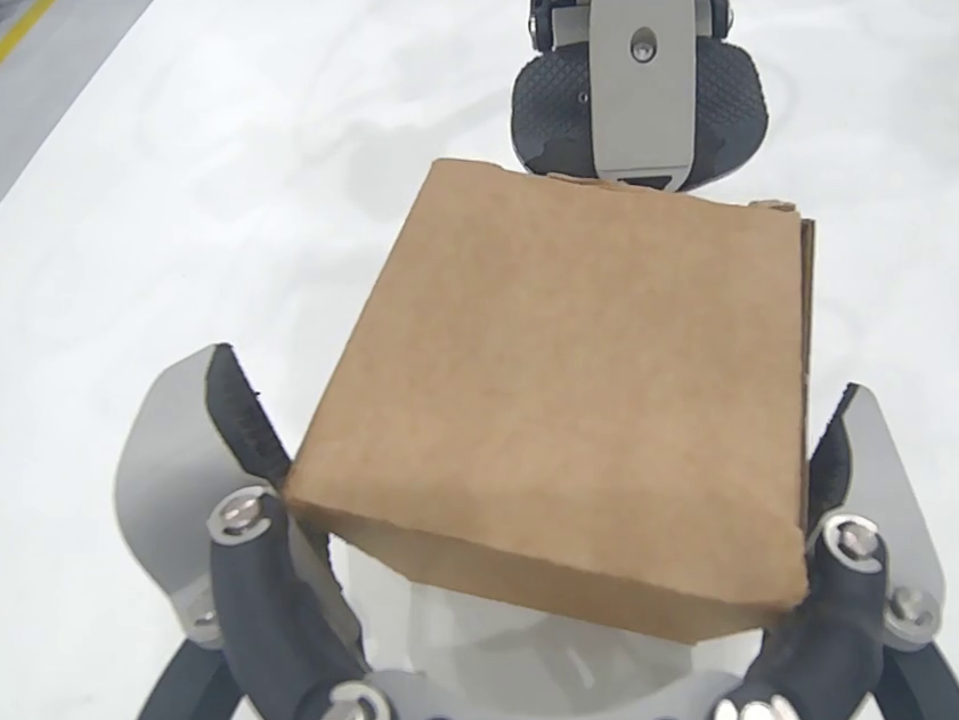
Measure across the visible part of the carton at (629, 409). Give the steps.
Actual size ≈ 8.0 cm
Opposite edges: (335, 368), (804, 434)
Size in pixels = sqrt((804 - 335)^2 + (434 - 368)^2) = 474 px
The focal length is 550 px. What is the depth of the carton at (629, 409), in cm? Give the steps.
Depth = focal length * actual size / size in pixels = 550 * 8.0 / 474 = 9.3 cm
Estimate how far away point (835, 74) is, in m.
0.26
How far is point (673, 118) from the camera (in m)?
0.11
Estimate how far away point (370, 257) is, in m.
0.21
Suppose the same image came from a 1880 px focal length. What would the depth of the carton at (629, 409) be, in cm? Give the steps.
Depth = focal length * actual size / size in pixels = 1880 * 8.0 / 474 = 31.7 cm
